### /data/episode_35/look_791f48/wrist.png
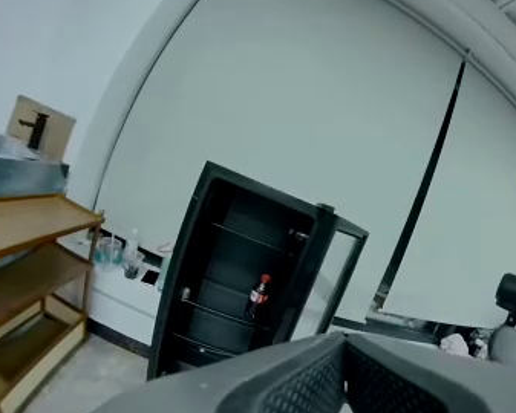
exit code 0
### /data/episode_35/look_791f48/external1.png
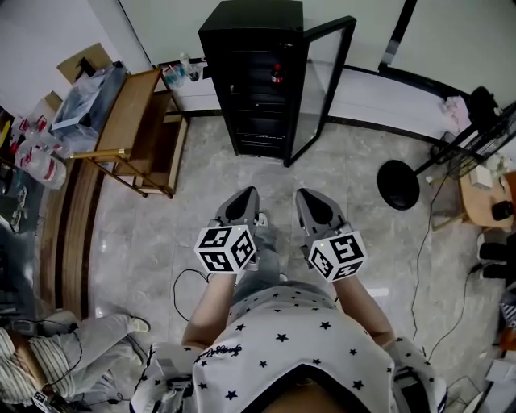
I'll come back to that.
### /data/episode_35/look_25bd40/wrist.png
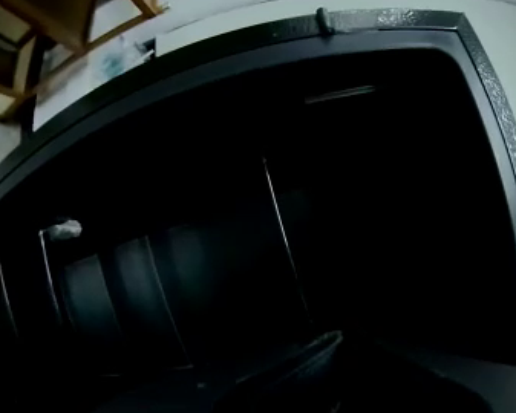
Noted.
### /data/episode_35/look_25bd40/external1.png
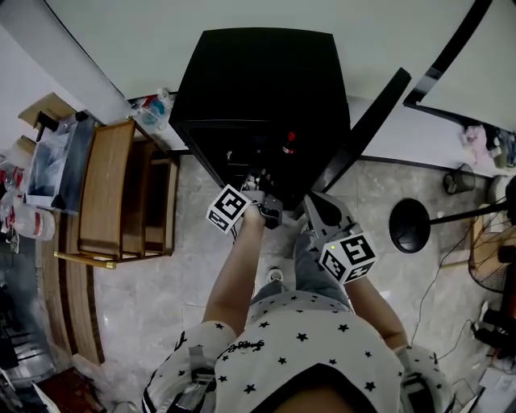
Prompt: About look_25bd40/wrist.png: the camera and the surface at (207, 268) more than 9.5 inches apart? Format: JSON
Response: {"answer": true}

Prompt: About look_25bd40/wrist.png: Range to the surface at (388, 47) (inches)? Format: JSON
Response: {"answer_in": 4.2}

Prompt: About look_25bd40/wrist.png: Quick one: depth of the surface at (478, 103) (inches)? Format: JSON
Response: {"answer_in": 3.6}

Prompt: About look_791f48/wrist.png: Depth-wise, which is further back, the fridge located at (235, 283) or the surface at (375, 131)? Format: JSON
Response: {"answer": "surface at (375, 131)"}

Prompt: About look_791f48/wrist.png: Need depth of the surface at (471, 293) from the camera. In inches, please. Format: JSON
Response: {"answer_in": 45.6}

